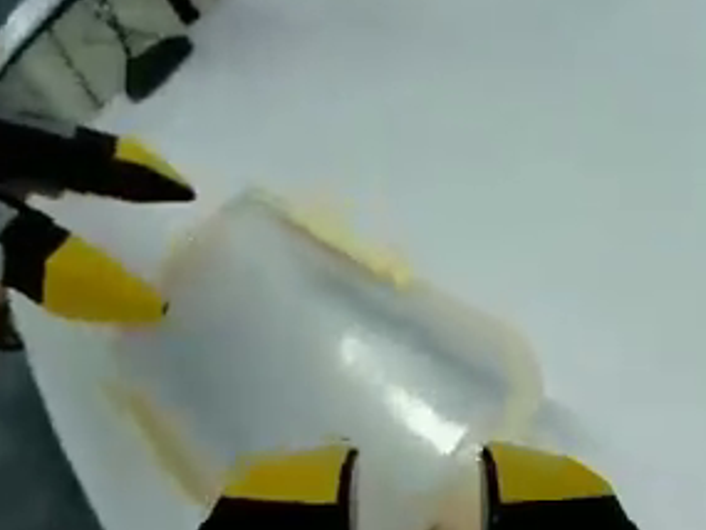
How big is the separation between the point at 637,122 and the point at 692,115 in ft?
0.112

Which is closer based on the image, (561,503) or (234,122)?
(561,503)

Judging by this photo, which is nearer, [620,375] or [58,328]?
[620,375]

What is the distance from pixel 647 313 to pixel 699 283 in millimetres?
29

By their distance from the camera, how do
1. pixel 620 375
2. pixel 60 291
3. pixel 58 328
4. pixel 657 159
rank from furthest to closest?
1. pixel 58 328
2. pixel 657 159
3. pixel 620 375
4. pixel 60 291

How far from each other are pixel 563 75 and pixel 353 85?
0.161 meters

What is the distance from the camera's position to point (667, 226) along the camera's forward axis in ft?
0.725

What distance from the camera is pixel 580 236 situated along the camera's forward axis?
240 millimetres

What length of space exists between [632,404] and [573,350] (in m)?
0.037

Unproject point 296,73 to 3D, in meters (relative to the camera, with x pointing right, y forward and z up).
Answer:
(-0.052, 0.433, 0.165)

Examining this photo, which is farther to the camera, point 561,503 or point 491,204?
point 491,204

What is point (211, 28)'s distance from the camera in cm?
59.1

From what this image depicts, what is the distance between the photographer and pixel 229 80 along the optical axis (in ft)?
1.570

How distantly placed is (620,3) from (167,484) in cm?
44.0

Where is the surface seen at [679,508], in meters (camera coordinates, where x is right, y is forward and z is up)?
(0.121, 0.159, -0.100)

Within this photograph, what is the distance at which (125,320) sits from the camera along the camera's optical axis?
0.623 feet

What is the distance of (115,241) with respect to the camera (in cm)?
41.1

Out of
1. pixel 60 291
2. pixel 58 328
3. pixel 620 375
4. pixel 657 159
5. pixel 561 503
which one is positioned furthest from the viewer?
pixel 58 328

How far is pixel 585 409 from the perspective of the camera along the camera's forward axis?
19.8 cm

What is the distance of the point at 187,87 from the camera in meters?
0.514

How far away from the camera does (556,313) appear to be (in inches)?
8.92

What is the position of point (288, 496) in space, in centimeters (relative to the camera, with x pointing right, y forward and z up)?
(-1.2, 8.8, -4.2)

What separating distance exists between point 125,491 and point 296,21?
0.450 metres
